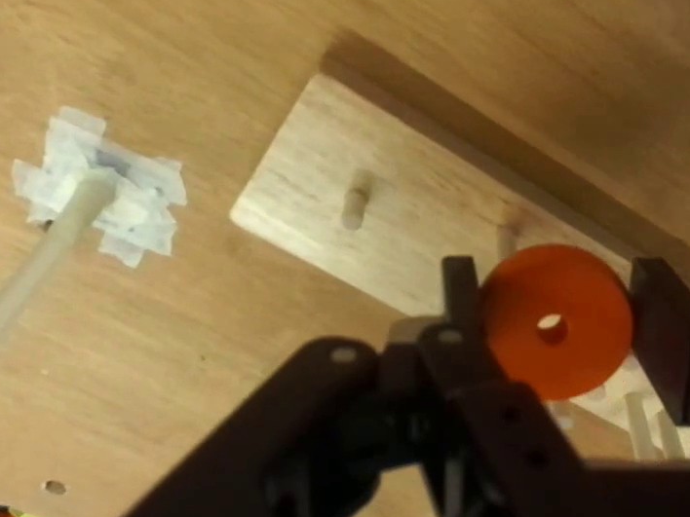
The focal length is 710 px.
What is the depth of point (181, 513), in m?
0.084
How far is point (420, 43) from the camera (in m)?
0.180
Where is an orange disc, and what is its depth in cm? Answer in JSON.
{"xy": [556, 308], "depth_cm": 16.0}
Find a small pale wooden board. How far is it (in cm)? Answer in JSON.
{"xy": [353, 142], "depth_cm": 18.3}
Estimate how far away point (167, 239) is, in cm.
21.7
